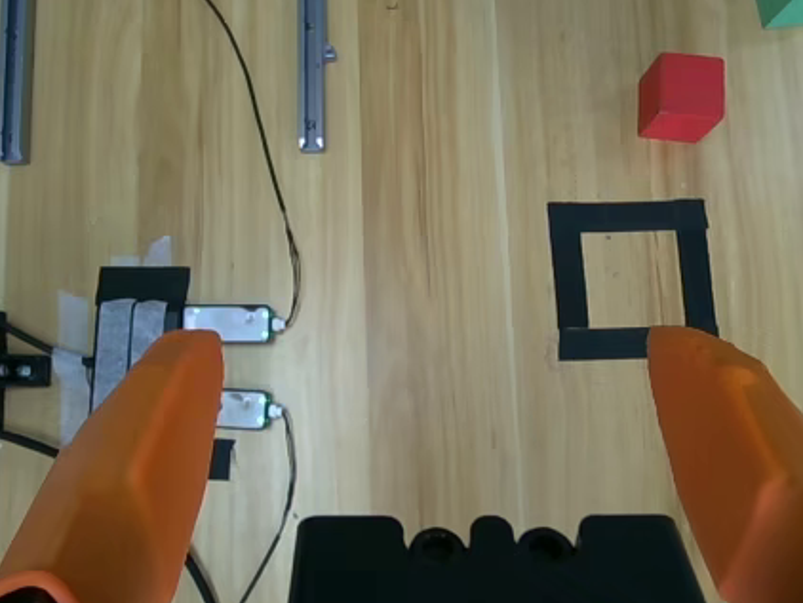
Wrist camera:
### If this photo were flipped top-to-bottom, on which side would the grey metal bar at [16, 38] appear, left or right?
Left

### If crop_x is updated from the grey metal bar's center x to the red cube at [680, 86]'s center x, does the crop move toward the left or right?
Right

### In standard image coordinates, where y grows downward, which of the black tape square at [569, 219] or the grey metal bar has the smaller y value?
The grey metal bar

### Would tapping the red cube at [680, 86] from the left move it closer to the middle of the image?
No

### One statement says the black tape square is right of the image centre; another says it is left. Which should be rejected, the first or the second?
The second

